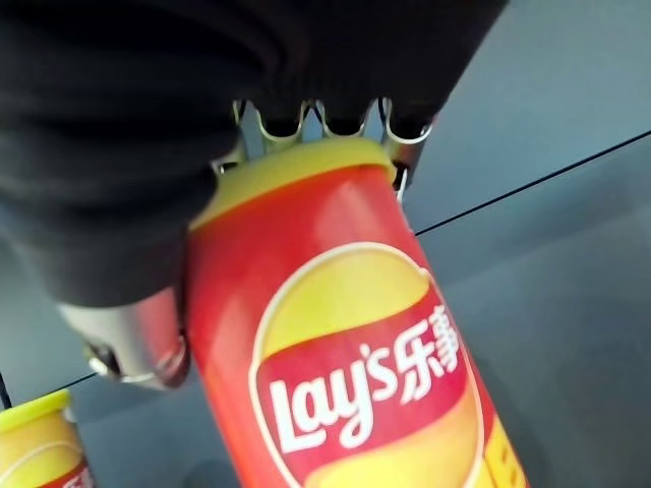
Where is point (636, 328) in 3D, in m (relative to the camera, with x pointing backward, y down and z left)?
(-0.175, 0.038, -0.179)

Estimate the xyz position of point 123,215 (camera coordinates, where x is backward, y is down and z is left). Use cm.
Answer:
(-5.0, -0.7, 2.9)

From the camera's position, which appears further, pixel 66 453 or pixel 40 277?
pixel 66 453

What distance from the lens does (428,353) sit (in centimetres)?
7.8

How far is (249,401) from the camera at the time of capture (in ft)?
0.253

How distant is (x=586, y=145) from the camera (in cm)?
17.8

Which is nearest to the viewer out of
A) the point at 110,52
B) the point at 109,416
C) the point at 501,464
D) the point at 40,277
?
the point at 110,52

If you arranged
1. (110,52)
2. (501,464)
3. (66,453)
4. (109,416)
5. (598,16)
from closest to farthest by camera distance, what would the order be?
(110,52)
(501,464)
(66,453)
(598,16)
(109,416)

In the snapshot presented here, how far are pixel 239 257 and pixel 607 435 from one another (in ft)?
0.769

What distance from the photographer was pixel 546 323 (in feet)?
0.610

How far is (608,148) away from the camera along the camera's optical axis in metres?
0.176

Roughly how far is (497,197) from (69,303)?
20.8cm

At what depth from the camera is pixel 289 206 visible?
0.259 feet

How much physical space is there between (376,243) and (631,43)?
0.216 metres

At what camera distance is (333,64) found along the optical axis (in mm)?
60

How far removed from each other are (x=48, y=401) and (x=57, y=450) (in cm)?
2.1

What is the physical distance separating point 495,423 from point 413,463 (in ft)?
0.097

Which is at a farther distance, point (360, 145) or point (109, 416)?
point (109, 416)

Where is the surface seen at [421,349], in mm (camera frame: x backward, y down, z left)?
(-78, 22, -27)

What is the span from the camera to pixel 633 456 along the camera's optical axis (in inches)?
6.96

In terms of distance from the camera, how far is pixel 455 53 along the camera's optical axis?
0.204 feet

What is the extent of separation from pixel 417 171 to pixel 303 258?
15.3 centimetres

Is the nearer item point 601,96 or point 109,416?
point 601,96
